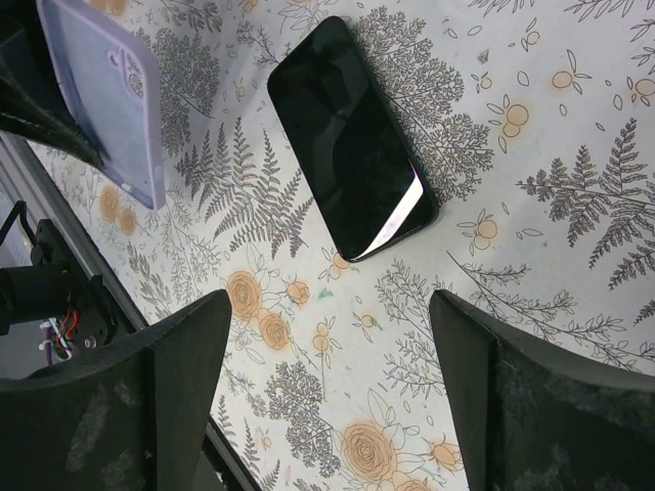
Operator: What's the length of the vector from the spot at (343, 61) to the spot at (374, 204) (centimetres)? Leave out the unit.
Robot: 9.1
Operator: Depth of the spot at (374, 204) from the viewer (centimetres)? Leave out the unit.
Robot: 24.3
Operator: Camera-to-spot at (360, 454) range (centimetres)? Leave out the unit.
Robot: 26.7
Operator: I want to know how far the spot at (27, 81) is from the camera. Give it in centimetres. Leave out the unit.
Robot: 24.5
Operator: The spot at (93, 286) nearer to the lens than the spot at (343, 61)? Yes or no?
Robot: No.
